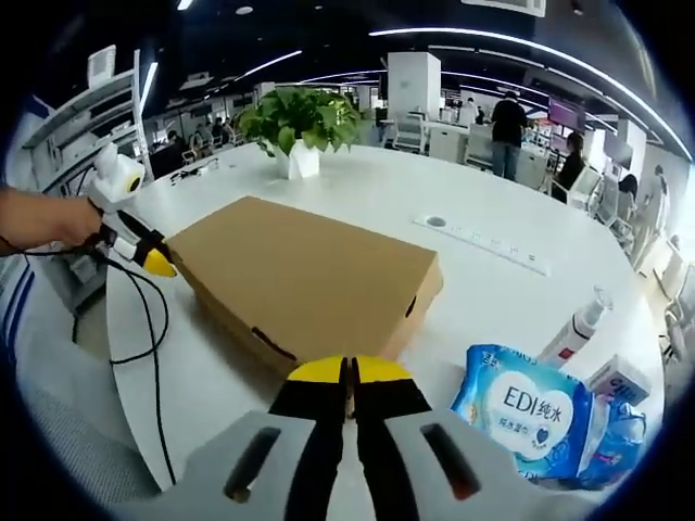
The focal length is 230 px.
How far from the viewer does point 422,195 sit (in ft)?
1.788

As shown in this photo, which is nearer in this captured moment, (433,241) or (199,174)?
(433,241)

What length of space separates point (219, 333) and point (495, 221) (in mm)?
563

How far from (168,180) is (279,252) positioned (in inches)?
51.55

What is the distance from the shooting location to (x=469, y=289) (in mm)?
286

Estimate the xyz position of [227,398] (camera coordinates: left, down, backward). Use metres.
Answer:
(0.120, 0.142, -0.172)

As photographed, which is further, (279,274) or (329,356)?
(279,274)

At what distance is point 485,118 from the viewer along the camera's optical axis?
14.361ft

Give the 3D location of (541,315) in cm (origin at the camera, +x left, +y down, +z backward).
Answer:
(-27.5, 8.4, -23.1)

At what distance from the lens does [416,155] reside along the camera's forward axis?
0.933 m

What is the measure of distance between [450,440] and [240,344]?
0.790 ft

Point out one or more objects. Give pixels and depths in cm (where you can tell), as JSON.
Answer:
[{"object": "potted plant", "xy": [299, 125], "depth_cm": 53.5}, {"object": "white bottle", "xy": [576, 320]}, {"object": "small carton", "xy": [619, 380]}, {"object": "black cable", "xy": [154, 353]}]

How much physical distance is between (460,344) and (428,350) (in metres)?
0.040

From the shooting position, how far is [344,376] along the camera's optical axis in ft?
0.301

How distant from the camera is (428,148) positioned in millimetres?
2756

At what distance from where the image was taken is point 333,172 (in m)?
0.718

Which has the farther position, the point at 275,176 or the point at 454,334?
the point at 275,176

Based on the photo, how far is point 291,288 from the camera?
0.170 m
